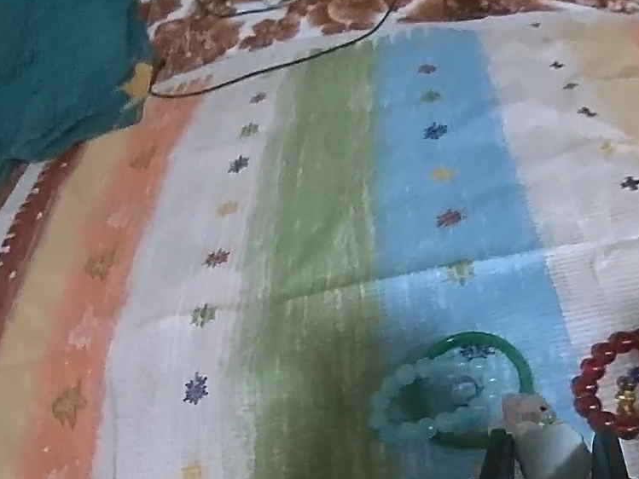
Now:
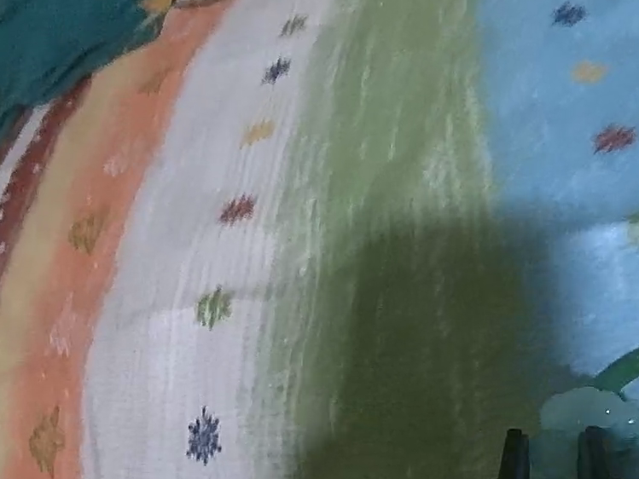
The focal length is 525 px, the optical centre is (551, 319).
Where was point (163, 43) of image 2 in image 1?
[145, 127]
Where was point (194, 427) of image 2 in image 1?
[188, 384]
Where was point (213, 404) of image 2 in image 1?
[203, 369]
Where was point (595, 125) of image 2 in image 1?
[440, 209]
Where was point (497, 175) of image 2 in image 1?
[377, 241]
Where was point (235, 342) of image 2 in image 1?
[218, 335]
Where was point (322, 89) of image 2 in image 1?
[270, 181]
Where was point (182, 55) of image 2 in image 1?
[163, 142]
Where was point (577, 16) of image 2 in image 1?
[440, 132]
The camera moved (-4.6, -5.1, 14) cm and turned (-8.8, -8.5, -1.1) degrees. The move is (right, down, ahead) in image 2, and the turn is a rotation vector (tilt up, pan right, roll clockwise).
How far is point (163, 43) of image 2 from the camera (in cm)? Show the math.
Same point in image 1: (145, 127)
Lens distortion: too large to triangulate
Estimated depth: about 32.8 cm
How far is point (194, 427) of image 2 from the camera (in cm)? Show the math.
Same point in image 1: (188, 384)
Lens distortion: too large to triangulate
Estimated depth: about 17.2 cm
